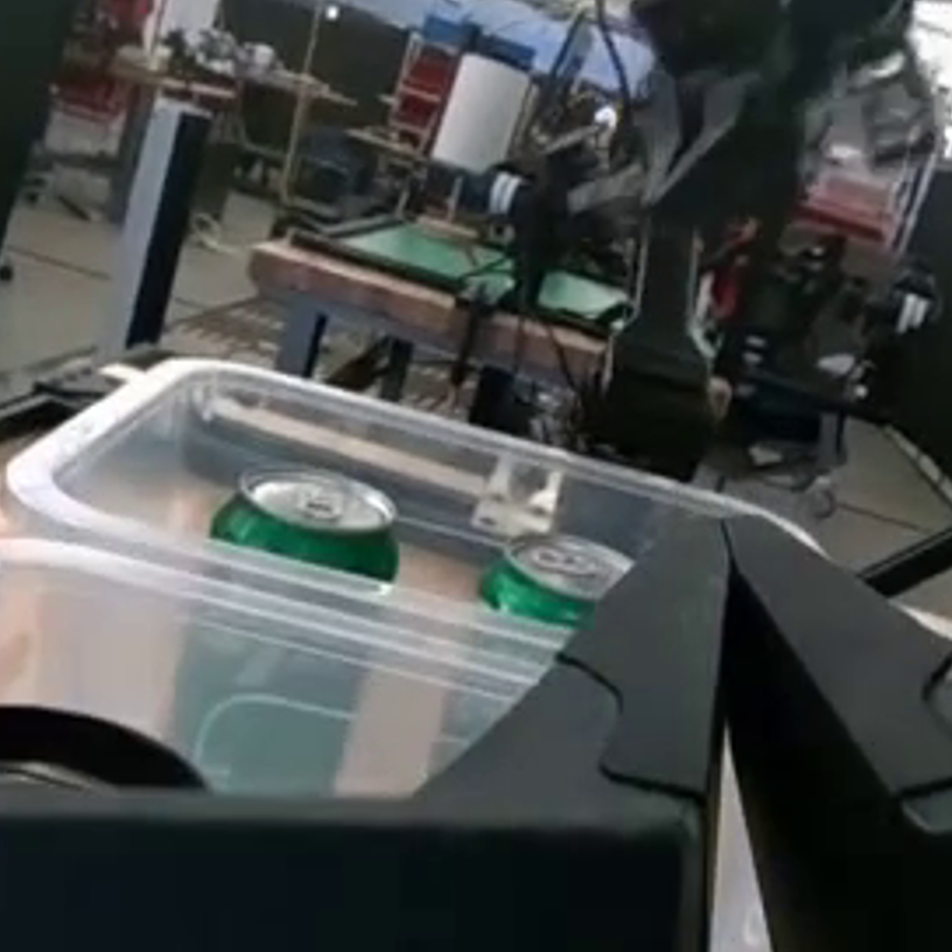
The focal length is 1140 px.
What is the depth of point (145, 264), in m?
3.286
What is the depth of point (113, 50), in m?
5.280
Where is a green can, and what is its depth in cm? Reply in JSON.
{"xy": [316, 519], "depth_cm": 35.5}
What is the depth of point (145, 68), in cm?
524.8
